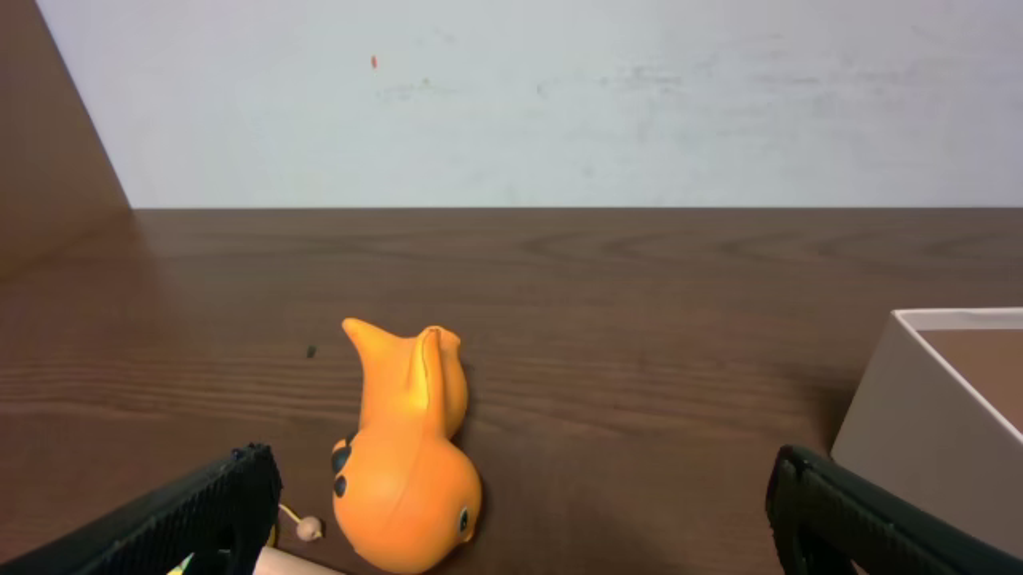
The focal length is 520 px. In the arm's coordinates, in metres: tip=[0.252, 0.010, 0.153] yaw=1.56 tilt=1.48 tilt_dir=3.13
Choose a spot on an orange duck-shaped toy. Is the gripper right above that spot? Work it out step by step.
Orange duck-shaped toy: at (406, 479)
Where the gripper would land: below the image
Gap right in the image ≈ -0.047 m
Gap up in the image ≈ 0.083 m
Image right, in the arm's axes = (cos(yaw), sin(yaw)) = (cos(1.56), sin(1.56)) = (0.011, 1.000)
Image up, in the arm's axes = (-sin(yaw), cos(yaw)) = (-1.000, 0.011)
Move = gap right · image right + gap up · image up = -0.047 · (0.011, 1.000) + 0.083 · (-1.000, 0.011) = (-0.084, -0.046) m
New position = tip + move = (0.252, 0.010) + (-0.084, -0.046) = (0.168, -0.036) m
Length of the move = √((-0.084)² + (-0.046)²) = 0.096 m
Lined up (within 0.02 m)? 0.096 ≥ 0.02, so no
